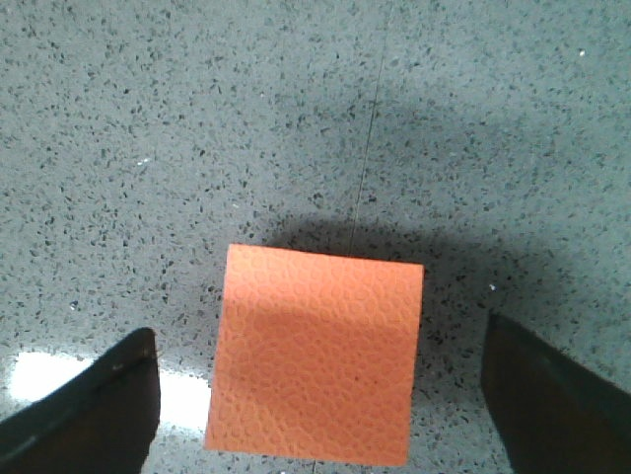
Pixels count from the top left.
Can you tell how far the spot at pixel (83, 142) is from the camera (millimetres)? Approximately 211 millimetres
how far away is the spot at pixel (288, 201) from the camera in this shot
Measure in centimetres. Approximately 21.2 centimetres
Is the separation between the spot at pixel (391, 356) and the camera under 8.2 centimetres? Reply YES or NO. NO
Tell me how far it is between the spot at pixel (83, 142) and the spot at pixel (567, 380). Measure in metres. Approximately 0.201 metres
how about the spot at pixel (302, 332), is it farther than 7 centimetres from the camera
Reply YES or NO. YES
